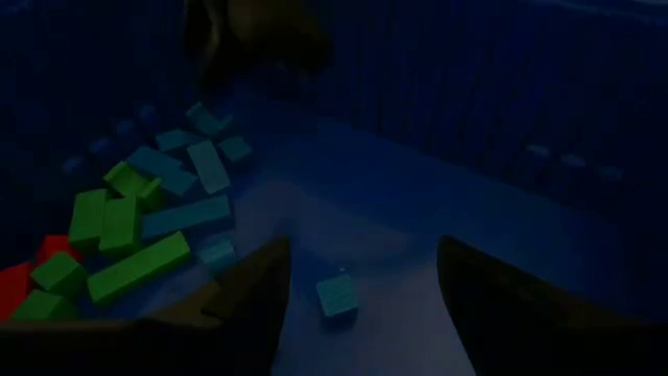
**If the small blue block near 337,298 stays put, which way does the long blue block near 205,214 go to reach it, right or left?**
right

**With respect to the picture, does the small blue block near 337,298 head down or up to reach the long blue block near 205,214?**
up

**Would you say the small blue block near 337,298 is wider than 15 millimeters? True or false?**
True

**Keeping the camera still, which direction would the red block near 19,276 have to move to be centred left-to-right in the image? Answer left or right.**
right

**Starting from the red block near 19,276, which way in the image do you go to reach the long blue block near 205,214: up or down?**
up

